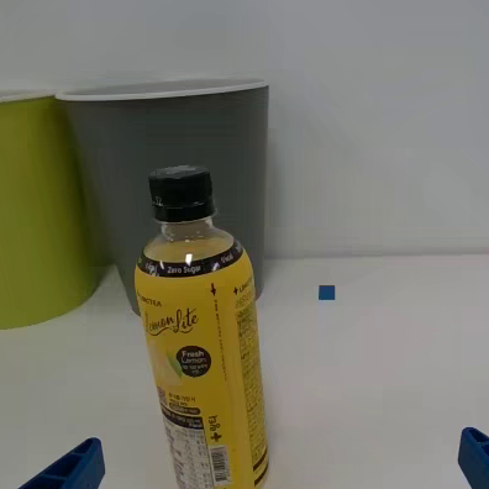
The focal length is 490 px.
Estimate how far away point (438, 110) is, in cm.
56.7
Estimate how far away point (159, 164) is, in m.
0.420
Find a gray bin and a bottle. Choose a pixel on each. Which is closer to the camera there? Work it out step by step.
Gray bin: pixel (117, 142), depth: about 41.1 cm
Bottle: pixel (196, 296), depth: about 23.3 cm
Depths: 23.3 < 41.1
Closer: bottle
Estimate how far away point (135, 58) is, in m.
0.554
